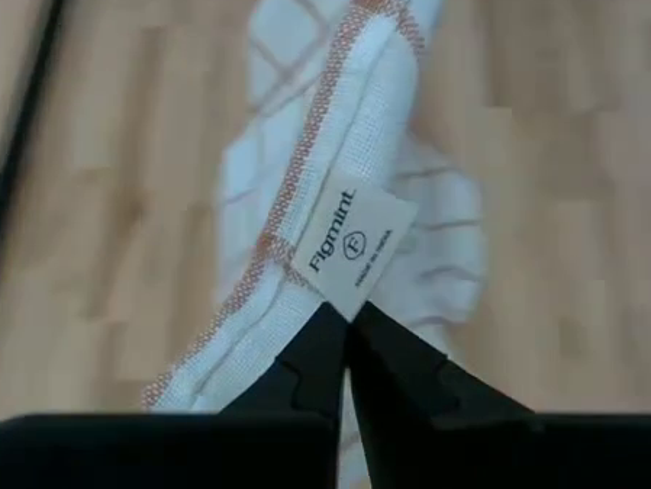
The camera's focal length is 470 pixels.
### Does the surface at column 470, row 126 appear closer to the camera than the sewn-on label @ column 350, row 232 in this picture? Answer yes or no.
No.

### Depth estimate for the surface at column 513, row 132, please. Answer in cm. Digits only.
51.5

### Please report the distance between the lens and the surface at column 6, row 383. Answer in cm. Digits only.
42.0

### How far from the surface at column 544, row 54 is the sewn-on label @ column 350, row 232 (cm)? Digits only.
56.0

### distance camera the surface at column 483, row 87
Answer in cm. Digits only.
53.6

